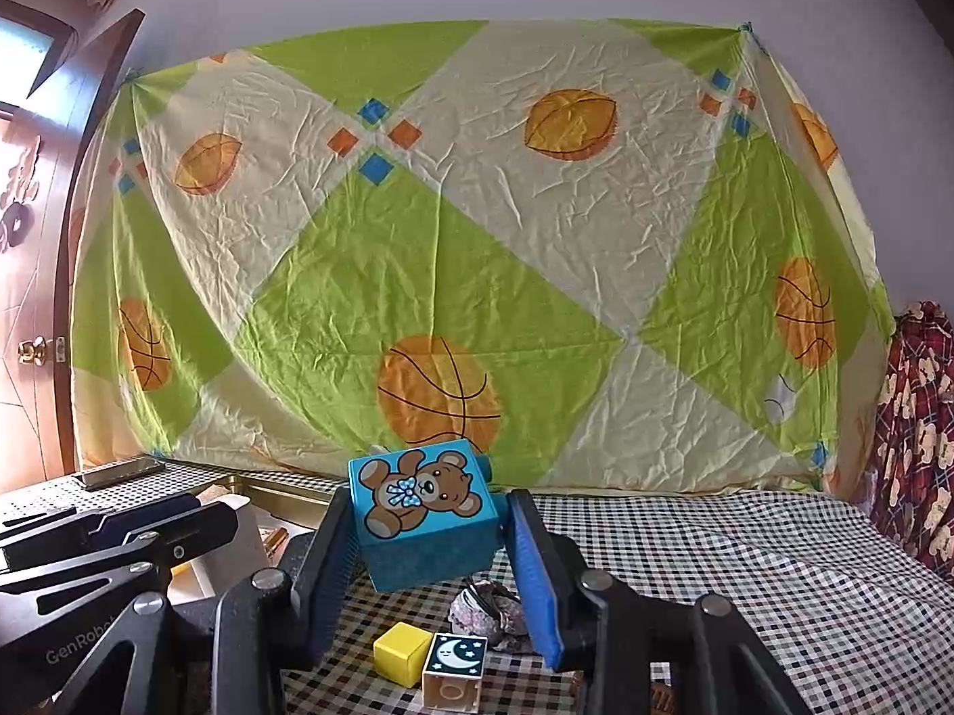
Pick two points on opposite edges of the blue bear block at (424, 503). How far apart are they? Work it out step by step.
Physical size ≈ 4.0 cm
Edges: (415, 448), (439, 581)
Size in the image = sqrt((439 - 415)^2 + (581 - 448)^2) = 135 px
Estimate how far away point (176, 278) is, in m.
0.585
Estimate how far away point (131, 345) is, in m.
0.588
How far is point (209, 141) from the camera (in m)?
0.537
